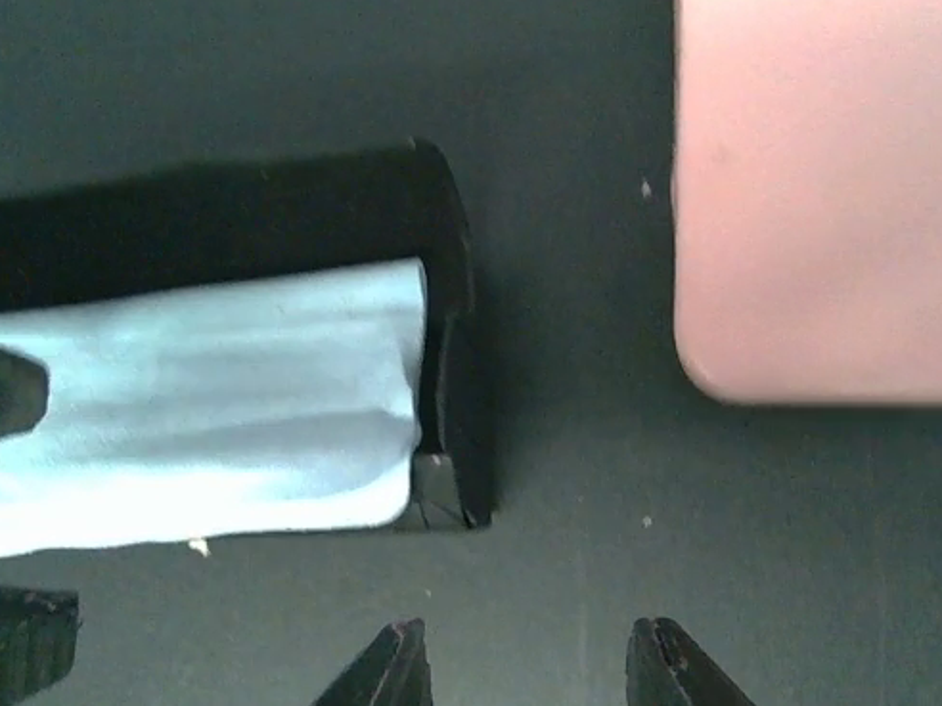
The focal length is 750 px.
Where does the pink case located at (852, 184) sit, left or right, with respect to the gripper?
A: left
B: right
B

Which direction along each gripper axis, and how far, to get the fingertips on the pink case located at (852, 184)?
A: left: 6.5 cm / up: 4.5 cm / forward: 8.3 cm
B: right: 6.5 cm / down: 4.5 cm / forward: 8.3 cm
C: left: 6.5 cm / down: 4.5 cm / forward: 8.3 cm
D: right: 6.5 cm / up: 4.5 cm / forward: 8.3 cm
D

